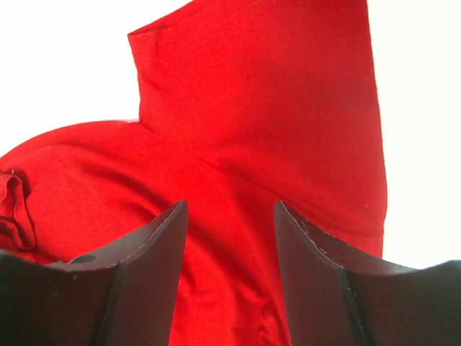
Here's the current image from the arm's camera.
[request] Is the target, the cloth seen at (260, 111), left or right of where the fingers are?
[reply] Right.
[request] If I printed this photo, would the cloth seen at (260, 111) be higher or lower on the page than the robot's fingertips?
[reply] Higher.
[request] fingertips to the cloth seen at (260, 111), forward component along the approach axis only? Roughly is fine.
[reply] About 8 cm.
